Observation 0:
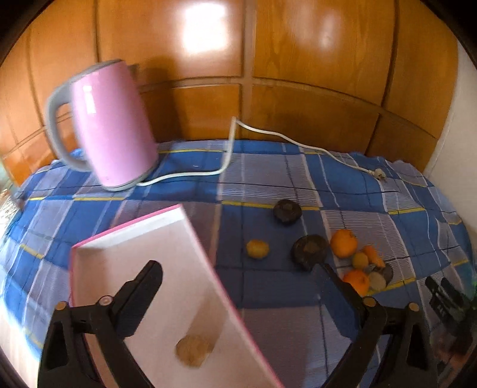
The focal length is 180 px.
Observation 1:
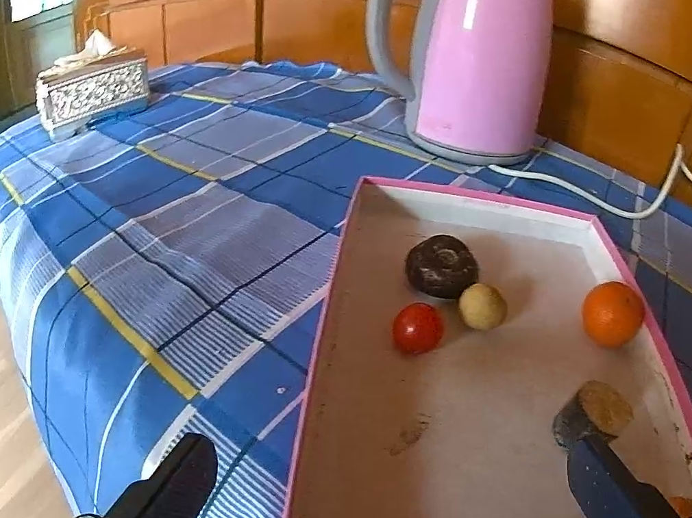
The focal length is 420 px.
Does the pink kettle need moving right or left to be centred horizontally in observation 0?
right
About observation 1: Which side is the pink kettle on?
right
